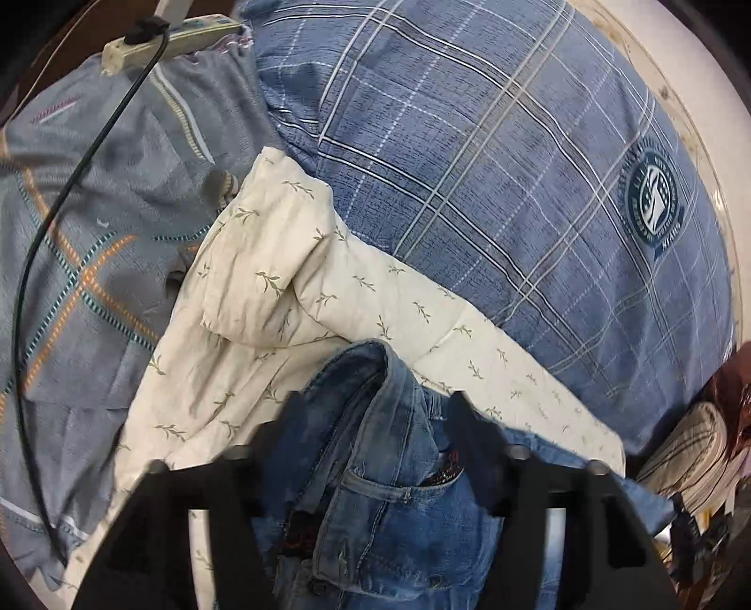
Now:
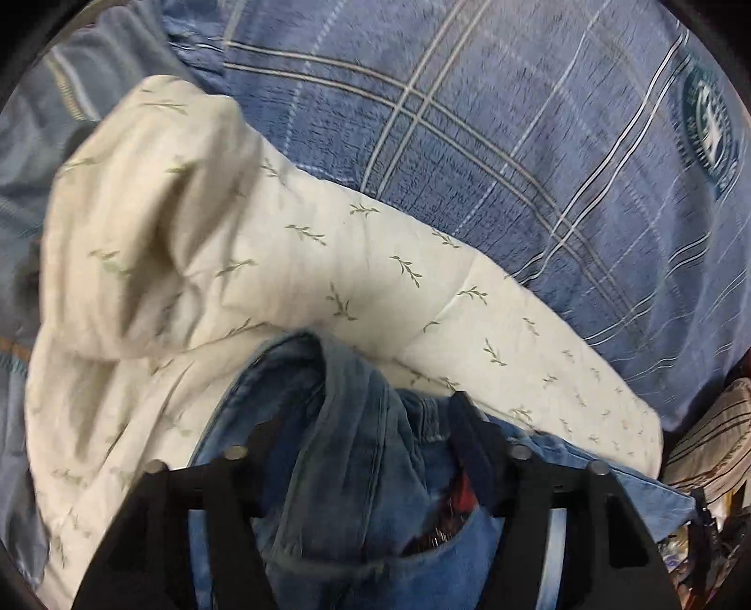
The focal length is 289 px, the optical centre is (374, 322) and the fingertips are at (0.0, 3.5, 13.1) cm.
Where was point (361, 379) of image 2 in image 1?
[402, 371]
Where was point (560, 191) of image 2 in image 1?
[525, 262]
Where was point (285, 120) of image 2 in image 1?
[349, 199]
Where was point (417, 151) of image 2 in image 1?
[434, 234]
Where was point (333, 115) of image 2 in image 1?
[383, 203]
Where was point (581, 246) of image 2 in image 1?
[539, 299]
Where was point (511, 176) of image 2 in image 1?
[493, 252]
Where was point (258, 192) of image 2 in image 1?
[334, 250]
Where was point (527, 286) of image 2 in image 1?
[501, 327]
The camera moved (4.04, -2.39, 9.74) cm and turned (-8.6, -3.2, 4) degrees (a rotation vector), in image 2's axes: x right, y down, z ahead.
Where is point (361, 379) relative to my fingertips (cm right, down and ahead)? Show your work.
Match in image 1: (402, 371)
Lens distortion: small
Without the rotation = (402, 371) rotated by (8.6, 3.2, -4) degrees = (420, 325)
Parallax in x = 420 - 361 = 59 px
Pixels from centre = 420 - 374 = 46 px
Depth = (focal length × move right - pixels from centre × move ahead) / parallax = (289 × 4.04 - 46 × 9.74) / 59 = (1167.56 - 448.04) / 59 = 719.52 / 59 = 12.2 cm
Right of the camera = (x - centre x) × depth / focal length = (361 - 374) × 12.2 / 289 = -0.5 cm
Down from the camera = (y - centre y) × depth / focal length = (379 - 322) × 12.2 / 289 = 2.4 cm
Offset = (right, down, depth) - fingertips = (-0.5, 2.4, 12.2) - (0.0, 3.5, 13.1) = (-0.5, -1.1, -0.9) cm
Is that point where the fingertips would close? maybe
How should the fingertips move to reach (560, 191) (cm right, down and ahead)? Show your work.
Match in image 1: (525, 262)
Lens distortion: too large to triangulate
Depth ≈ 16.1 cm
Right of the camera ≈ 13.5 cm
Down from the camera ≈ -9.5 cm
Offset = (right, down, depth) - fingertips = (13.5, -9.5, 16.1) - (0.0, 3.5, 13.1) = (13.5, -13.0, 3.0) cm
Is that point where the fingertips would close? no
